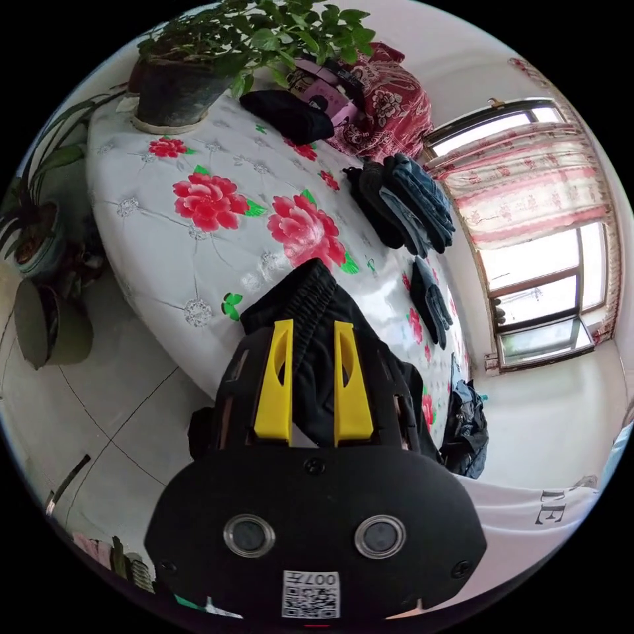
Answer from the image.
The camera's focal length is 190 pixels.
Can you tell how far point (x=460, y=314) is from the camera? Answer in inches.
approx. 81.7in
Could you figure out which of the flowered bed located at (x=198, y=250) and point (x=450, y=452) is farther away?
point (x=450, y=452)
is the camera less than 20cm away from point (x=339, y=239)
nope
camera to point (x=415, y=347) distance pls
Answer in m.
approx. 0.719m
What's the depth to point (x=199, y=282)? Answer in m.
approx. 0.225m
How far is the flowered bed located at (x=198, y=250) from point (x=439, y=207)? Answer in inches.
approx. 29.3in
